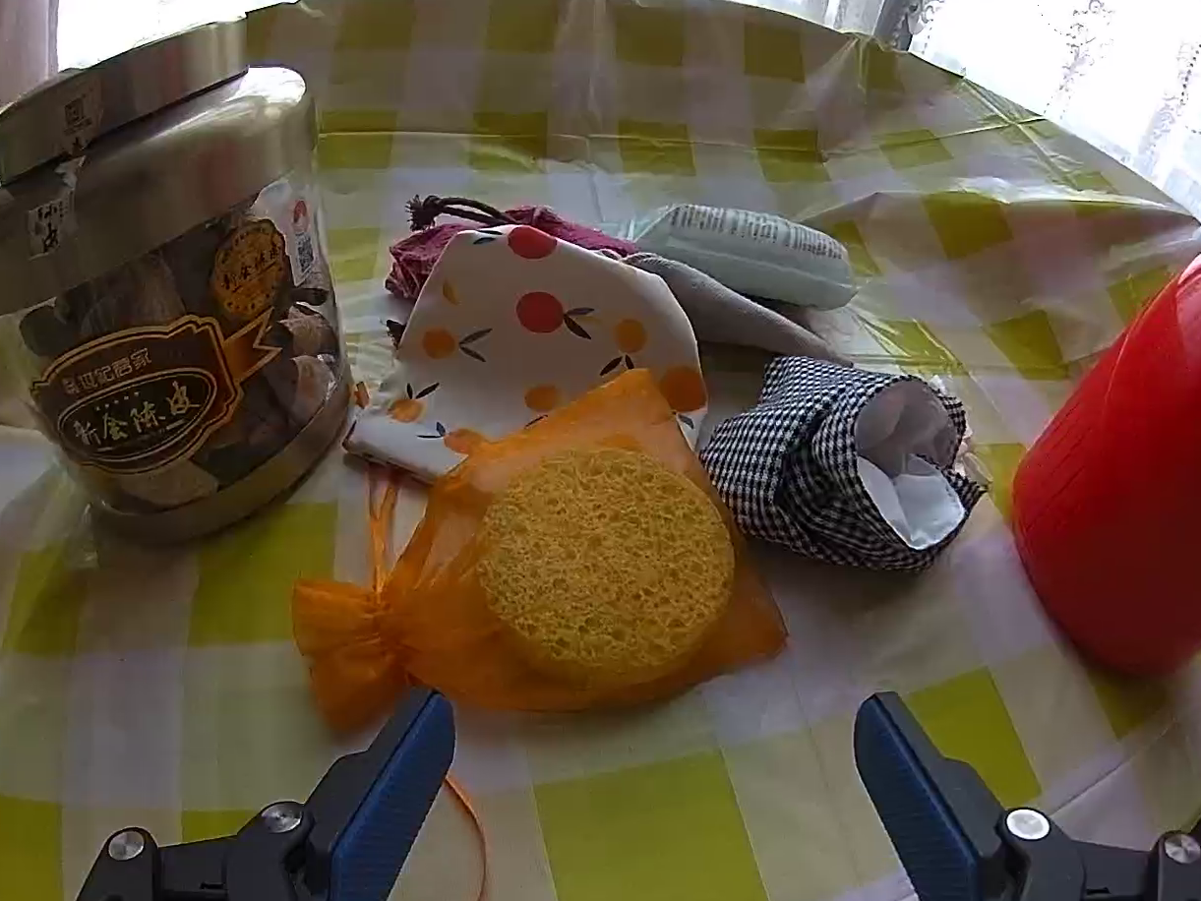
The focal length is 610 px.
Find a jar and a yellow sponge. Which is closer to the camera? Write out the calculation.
Jar: at (161, 305), depth ≈ 11.7 cm
Yellow sponge: at (604, 563), depth ≈ 17.8 cm
Depths: 11.7 < 17.8
Closer to the camera: jar
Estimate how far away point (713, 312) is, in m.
0.244
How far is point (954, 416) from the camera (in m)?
0.215
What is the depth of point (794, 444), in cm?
19.3
